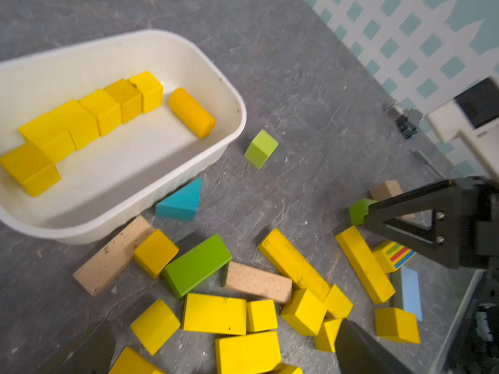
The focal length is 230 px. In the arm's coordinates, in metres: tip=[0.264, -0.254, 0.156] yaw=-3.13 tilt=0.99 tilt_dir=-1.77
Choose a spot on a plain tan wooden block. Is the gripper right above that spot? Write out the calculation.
Plain tan wooden block: pixel (99, 271)
Going straight down, the gripper lands at: (175, 335)
Error right in the image: about -0.072 m
Error up in the image: about 0.047 m
Image right, in the arm's axes = (cos(yaw), sin(yaw)) = (cos(-3.13), sin(-3.13)) = (-1.000, -0.012)
Image up, in the arm's axes = (-sin(yaw), cos(yaw)) = (0.012, -1.000)
Move = error right * image right + error up * image up = -0.072 * (-1.000, -0.012) + 0.047 * (0.012, -1.000) = (0.073, -0.046) m
Target = tip + move = (0.264, -0.254) + (0.073, -0.046) = (0.337, -0.300) m
Distance to move = sqrt(0.073^2 + (-0.046)^2) = 0.086 m
Lined up (within 0.02 m)? 0.086 >= 0.02, so no
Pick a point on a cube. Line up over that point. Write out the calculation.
Cube: pixel (27, 164)
Going straight down, the gripper lands at: (175, 335)
Error right in the image: about -0.145 m
Error up in the image: about 0.124 m
Image right, in the arm's axes = (cos(yaw), sin(yaw)) = (cos(-3.13), sin(-3.13)) = (-1.000, -0.012)
Image up, in the arm's axes = (-sin(yaw), cos(yaw)) = (0.012, -1.000)
Move = error right * image right + error up * image up = -0.145 * (-1.000, -0.012) + 0.124 * (0.012, -1.000) = (0.146, -0.122) m
Target = tip + move = (0.264, -0.254) + (0.146, -0.122) = (0.410, -0.376) m
Distance to move = sqrt(0.146^2 + (-0.122)^2) = 0.190 m
Lined up to begin with (within 0.02 m)? 0.190 >= 0.02, so no
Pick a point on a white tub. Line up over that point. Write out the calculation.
White tub: pixel (137, 163)
Going straight down, the gripper lands at: (175, 335)
Error right in the image: about -0.060 m
Error up in the image: about 0.164 m
Image right, in the arm's axes = (cos(yaw), sin(yaw)) = (cos(-3.13), sin(-3.13)) = (-1.000, -0.012)
Image up, in the arm's axes = (-sin(yaw), cos(yaw)) = (0.012, -1.000)
Move = error right * image right + error up * image up = -0.060 * (-1.000, -0.012) + 0.164 * (0.012, -1.000) = (0.062, -0.163) m
Target = tip + move = (0.264, -0.254) + (0.062, -0.163) = (0.326, -0.417) m
Distance to move = sqrt(0.062^2 + (-0.163)^2) = 0.174 m
Lined up to begin with (within 0.02 m)? 0.174 >= 0.02, so no
